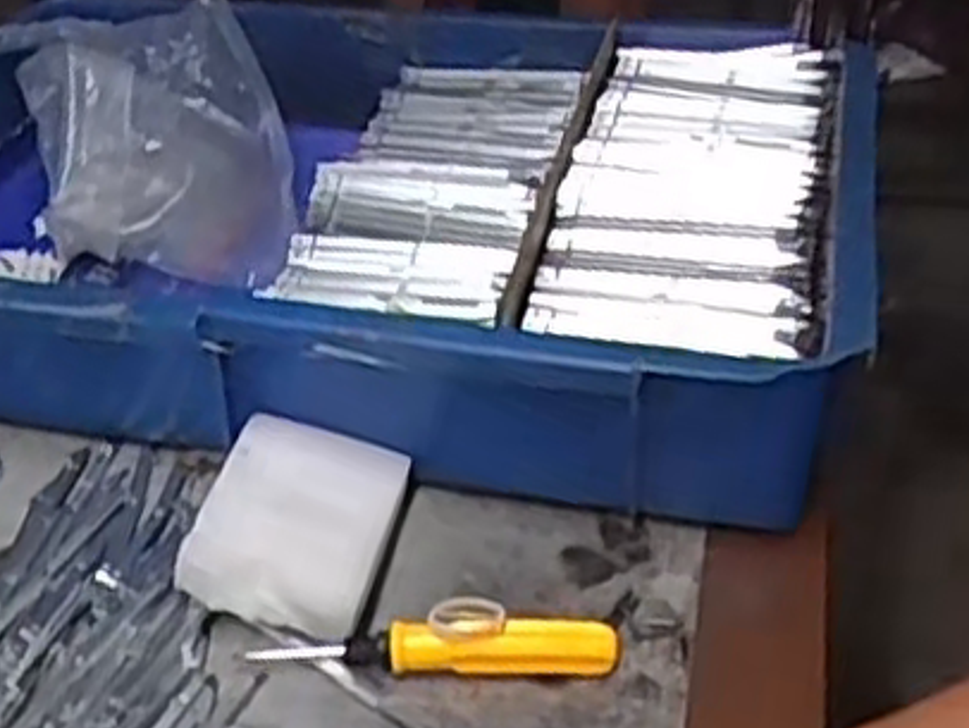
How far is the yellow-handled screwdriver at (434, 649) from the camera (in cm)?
44.6
